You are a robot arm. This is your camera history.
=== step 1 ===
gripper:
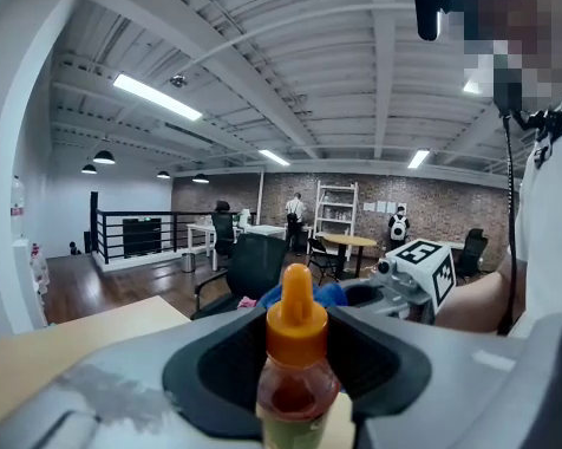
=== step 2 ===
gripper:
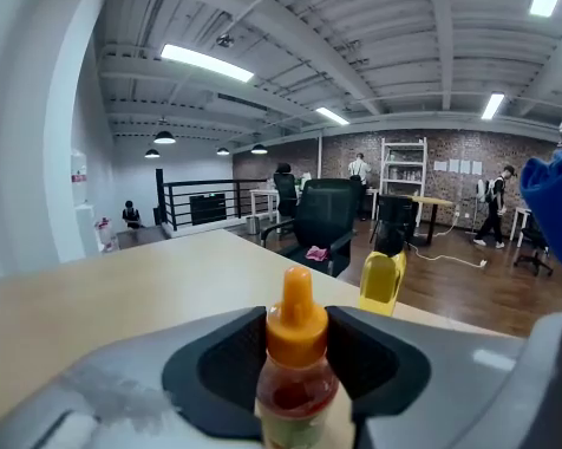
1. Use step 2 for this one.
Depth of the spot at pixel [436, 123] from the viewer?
288 cm
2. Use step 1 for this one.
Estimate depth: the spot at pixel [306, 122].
319 cm
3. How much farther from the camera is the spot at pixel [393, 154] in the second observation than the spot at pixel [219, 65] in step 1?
228 cm
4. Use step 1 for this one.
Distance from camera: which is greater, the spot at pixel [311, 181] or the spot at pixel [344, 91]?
The spot at pixel [311, 181]
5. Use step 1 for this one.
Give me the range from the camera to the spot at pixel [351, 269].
353 cm
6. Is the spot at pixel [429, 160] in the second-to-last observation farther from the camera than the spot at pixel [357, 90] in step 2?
Yes
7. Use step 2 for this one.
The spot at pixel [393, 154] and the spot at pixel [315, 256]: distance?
393 cm
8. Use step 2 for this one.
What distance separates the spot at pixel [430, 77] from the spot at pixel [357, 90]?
140 cm
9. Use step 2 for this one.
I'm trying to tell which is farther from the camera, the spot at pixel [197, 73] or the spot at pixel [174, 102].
The spot at pixel [174, 102]
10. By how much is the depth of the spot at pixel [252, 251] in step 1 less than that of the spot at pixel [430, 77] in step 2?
50 cm
